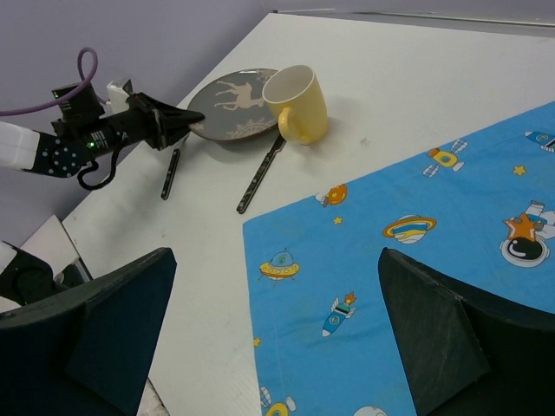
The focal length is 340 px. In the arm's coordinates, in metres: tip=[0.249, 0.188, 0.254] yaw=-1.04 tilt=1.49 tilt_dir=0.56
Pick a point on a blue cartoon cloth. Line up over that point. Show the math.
Blue cartoon cloth: at (465, 207)
Spot straight below the gripper: (377, 365)
Offset right in the picture ≈ 0.126 m
Offset up in the picture ≈ 0.155 m
Picture right, in the arm's axes = (cos(yaw), sin(yaw)) = (cos(-1.04), sin(-1.04)) = (0.506, -0.862)
Picture up, in the arm's axes = (-sin(yaw), cos(yaw)) = (0.862, 0.506)
Move = offset right * picture right + offset up * picture up = 0.126 * (0.506, -0.862) + 0.155 * (0.862, 0.506) = (0.197, -0.030) m
New position = tip + move = (0.249, 0.188) + (0.197, -0.030) = (0.446, 0.158) m
Distance to move = sqrt(0.197^2 + (-0.030)^2) = 0.199 m
Lined up before the move (within 0.02 m)? 0.199 >= 0.02, so no
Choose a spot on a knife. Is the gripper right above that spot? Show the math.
Knife: at (266, 164)
Spot straight below the gripper: (377, 365)
Offset right in the picture ≈ -0.123 m
Offset up in the picture ≈ 0.310 m
Picture right, in the arm's axes = (cos(yaw), sin(yaw)) = (cos(-1.04), sin(-1.04)) = (0.506, -0.862)
Picture up, in the arm's axes = (-sin(yaw), cos(yaw)) = (0.862, 0.506)
Move = offset right * picture right + offset up * picture up = -0.123 * (0.506, -0.862) + 0.310 * (0.862, 0.506) = (0.205, 0.263) m
New position = tip + move = (0.249, 0.188) + (0.205, 0.263) = (0.454, 0.451) m
Distance to move = sqrt(0.205^2 + 0.263^2) = 0.333 m
Lined up (within 0.02 m)? 0.333 >= 0.02, so no
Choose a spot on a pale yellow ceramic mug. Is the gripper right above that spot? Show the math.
Pale yellow ceramic mug: at (280, 91)
Spot straight below the gripper: (377, 365)
Offset right in the picture ≈ -0.064 m
Offset up in the picture ≈ 0.367 m
Picture right, in the arm's axes = (cos(yaw), sin(yaw)) = (cos(-1.04), sin(-1.04)) = (0.506, -0.862)
Picture up, in the arm's axes = (-sin(yaw), cos(yaw)) = (0.862, 0.506)
Move = offset right * picture right + offset up * picture up = -0.064 * (0.506, -0.862) + 0.367 * (0.862, 0.506) = (0.284, 0.241) m
New position = tip + move = (0.249, 0.188) + (0.284, 0.241) = (0.533, 0.429) m
Distance to move = sqrt(0.284^2 + 0.241^2) = 0.372 m
Lined up (within 0.02 m)? 0.372 >= 0.02, so no
